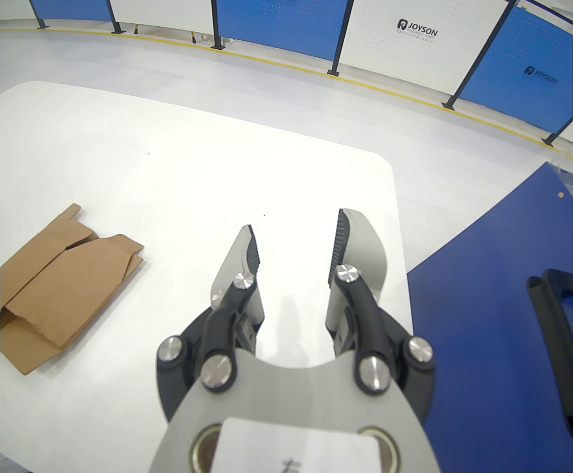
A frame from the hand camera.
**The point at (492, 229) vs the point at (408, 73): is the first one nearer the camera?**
Yes.

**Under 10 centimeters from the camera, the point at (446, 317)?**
No.

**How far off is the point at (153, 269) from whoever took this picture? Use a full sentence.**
The distance from the camera to the point at (153, 269) is 26.5 centimeters.

